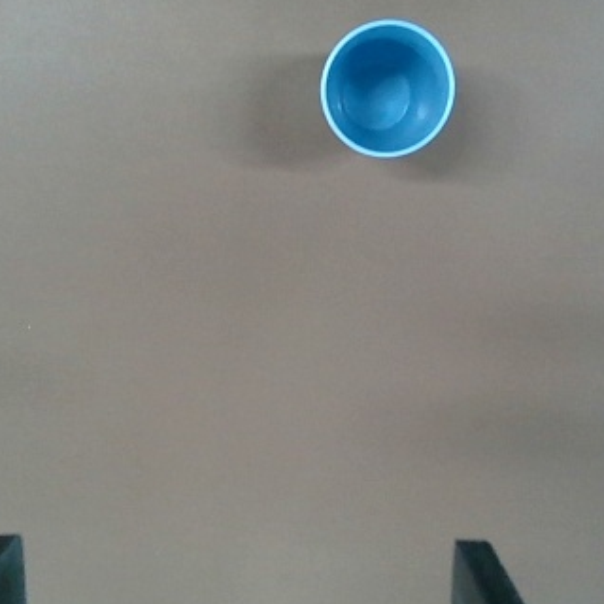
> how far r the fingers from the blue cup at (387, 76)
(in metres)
0.430
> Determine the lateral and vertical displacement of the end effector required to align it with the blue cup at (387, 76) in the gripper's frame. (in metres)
right: 0.082 and up: 0.172
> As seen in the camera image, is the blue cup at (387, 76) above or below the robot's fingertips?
above
